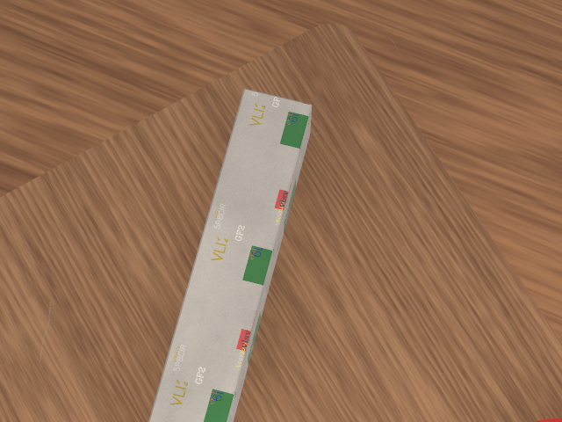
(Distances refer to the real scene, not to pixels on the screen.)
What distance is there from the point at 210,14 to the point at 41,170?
0.139 meters

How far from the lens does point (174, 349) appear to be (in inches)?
27.11

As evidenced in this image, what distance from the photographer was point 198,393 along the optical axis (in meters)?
0.682

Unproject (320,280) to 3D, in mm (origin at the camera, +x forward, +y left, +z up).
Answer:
(749, -23, -39)

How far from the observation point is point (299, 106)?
731 millimetres

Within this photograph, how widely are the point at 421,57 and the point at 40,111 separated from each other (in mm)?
229

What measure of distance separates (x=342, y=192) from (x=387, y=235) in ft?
0.119

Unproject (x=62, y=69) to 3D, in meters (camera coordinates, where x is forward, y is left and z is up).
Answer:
(0.789, 0.130, 0.084)

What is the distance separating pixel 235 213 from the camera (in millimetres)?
712

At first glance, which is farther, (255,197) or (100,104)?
(100,104)

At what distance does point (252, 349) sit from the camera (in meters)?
0.734

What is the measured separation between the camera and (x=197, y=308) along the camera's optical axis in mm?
696

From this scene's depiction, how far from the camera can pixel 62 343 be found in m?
0.737

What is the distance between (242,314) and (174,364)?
0.145ft

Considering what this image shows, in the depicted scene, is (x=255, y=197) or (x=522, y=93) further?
(x=522, y=93)

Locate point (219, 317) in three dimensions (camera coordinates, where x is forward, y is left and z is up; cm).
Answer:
(69.4, 3.2, -5.6)

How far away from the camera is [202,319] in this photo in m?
0.694

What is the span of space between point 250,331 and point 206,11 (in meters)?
0.215

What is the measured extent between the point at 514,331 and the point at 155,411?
207mm

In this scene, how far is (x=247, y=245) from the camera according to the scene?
0.706 metres
